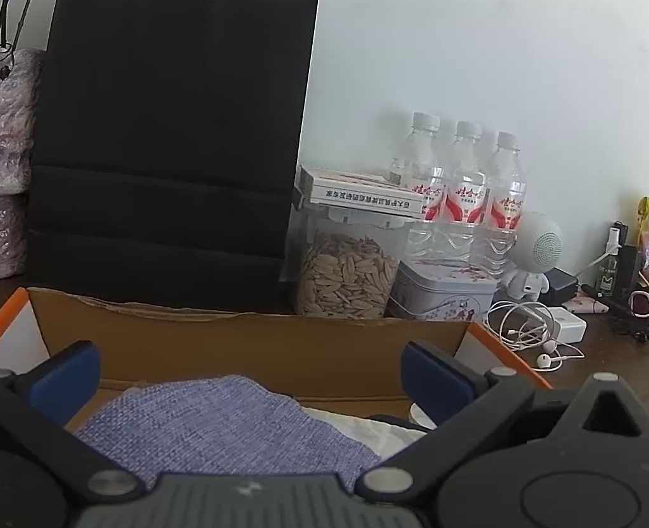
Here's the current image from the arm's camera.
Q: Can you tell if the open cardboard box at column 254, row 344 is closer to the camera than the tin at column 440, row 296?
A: Yes.
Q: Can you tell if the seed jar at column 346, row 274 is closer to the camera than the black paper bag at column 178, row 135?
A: No.
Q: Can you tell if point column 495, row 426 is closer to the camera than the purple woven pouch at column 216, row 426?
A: Yes.
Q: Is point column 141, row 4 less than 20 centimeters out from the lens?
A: No.
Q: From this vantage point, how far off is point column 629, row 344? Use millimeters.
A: About 548 millimeters.
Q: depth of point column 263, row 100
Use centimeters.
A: Roughly 40.3 centimeters.
